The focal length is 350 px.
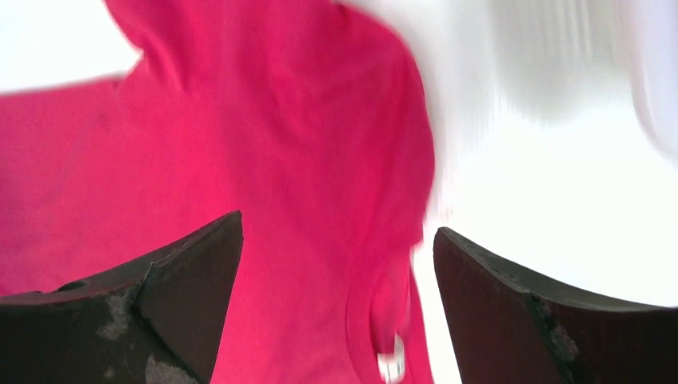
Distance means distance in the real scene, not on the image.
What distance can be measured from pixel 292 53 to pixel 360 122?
6.2cm

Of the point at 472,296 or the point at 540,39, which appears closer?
the point at 472,296

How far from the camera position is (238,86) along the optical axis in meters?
0.239

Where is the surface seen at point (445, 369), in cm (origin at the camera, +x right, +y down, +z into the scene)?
(8.1, 13.7, 26.7)

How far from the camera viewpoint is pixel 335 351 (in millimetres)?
283

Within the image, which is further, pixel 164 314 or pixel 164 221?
pixel 164 221

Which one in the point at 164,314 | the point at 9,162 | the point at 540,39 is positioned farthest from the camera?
the point at 9,162

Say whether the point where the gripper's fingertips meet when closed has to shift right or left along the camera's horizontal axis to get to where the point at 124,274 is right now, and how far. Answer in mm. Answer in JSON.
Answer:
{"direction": "left", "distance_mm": 54}

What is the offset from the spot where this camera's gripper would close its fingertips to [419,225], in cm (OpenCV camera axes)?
(5.7, 0.5, 9.0)

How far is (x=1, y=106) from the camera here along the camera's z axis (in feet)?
1.001

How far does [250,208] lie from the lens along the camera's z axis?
0.269m

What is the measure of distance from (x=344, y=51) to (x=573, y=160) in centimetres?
15.7

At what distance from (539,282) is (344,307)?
20.1 centimetres

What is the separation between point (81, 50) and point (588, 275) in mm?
410

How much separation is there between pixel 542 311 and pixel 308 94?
196mm

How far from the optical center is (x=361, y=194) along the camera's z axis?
244 millimetres

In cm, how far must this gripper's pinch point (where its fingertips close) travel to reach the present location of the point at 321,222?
10.8

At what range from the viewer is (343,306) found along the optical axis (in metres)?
0.270

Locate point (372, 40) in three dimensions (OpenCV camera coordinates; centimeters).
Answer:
(2.0, -9.6, 21.7)

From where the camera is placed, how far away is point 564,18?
192 mm

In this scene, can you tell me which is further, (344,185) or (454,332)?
(344,185)

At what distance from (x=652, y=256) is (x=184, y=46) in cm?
33.2

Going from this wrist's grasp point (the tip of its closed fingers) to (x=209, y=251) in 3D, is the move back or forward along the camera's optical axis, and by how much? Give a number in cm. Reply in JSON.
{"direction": "back", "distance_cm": 3.5}

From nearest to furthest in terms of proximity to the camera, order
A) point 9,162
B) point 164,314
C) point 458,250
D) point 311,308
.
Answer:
1. point 164,314
2. point 458,250
3. point 311,308
4. point 9,162

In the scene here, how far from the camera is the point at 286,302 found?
28.2cm

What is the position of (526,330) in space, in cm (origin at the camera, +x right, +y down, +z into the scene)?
(4.0, 3.0, 7.4)

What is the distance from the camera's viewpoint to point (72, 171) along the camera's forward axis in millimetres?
302
